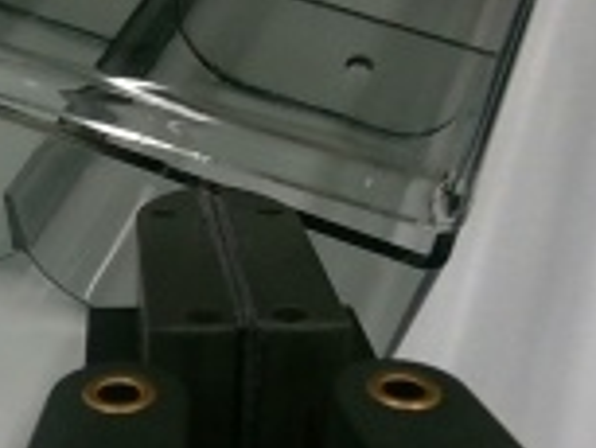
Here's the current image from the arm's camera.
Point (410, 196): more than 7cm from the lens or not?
yes
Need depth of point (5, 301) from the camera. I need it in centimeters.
Approximately 14.3cm.
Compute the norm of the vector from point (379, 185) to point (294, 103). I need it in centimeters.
Roughly 7.6cm in a straight line.
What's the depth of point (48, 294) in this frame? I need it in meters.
0.145m, roughly.
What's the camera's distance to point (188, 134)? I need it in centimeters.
Roughly 10.6cm from the viewpoint.
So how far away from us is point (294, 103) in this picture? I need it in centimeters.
It's about 17.7cm away.
